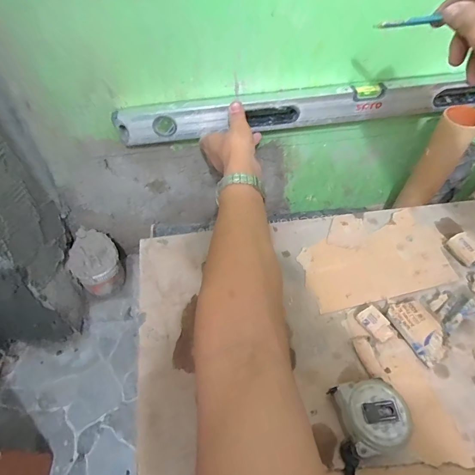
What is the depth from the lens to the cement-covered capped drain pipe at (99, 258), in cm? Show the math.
Edge pixels: (95, 230), (96, 296)
Real size parallel to the image plane ≈ 14.1 cm
Apparent size = √((96 − 95)² + (296 − 230)²) = 66 px
Focal length ≈ 330 px
Depth = focal length × real size / apparent size = 330 × 14.1 / 66 = 70.5 cm
